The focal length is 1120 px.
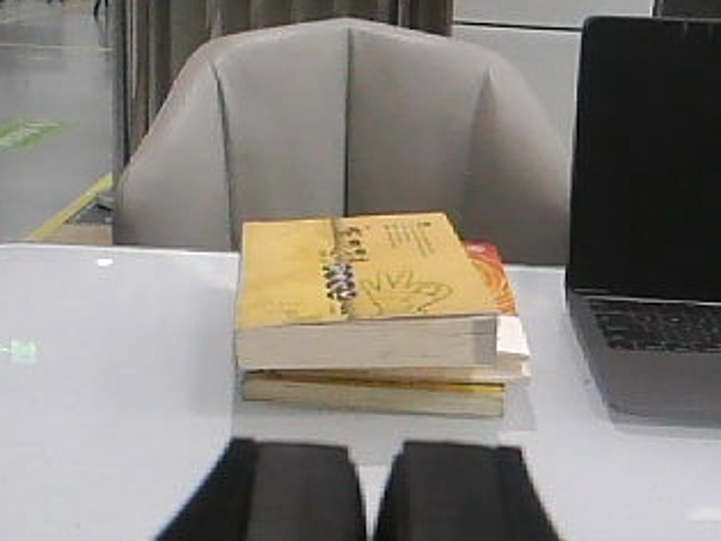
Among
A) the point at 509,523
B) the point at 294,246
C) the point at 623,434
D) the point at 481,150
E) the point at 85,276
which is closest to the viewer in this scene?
the point at 509,523

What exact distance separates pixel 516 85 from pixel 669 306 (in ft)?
1.47

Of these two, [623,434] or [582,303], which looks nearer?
[623,434]

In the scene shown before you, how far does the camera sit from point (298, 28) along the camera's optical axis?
4.055 feet

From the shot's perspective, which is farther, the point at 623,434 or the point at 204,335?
the point at 204,335

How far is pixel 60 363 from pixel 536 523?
0.64 meters

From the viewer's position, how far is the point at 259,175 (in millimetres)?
1191

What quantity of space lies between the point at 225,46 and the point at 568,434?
71.0 centimetres

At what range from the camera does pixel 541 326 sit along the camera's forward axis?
2.615ft

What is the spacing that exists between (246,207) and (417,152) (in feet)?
0.64

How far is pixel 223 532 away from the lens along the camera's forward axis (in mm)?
97

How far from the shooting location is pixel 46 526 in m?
0.52

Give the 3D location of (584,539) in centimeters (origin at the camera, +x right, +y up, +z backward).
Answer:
(10.5, -12.6, -52.5)

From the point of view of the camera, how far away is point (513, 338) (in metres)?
0.67

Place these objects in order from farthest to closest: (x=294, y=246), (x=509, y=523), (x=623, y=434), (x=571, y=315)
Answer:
(x=571, y=315)
(x=294, y=246)
(x=623, y=434)
(x=509, y=523)

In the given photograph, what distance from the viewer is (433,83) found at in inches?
47.63

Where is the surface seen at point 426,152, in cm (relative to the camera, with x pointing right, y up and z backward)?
(7.2, 12.7, -120.8)

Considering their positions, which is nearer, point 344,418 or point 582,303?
point 344,418

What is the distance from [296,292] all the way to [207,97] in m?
0.56

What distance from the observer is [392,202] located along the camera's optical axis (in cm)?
122.0

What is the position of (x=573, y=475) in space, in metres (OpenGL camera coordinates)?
(0.111, -0.107, -0.586)

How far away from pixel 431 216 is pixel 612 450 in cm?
24.4

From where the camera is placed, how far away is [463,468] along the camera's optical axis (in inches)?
4.30
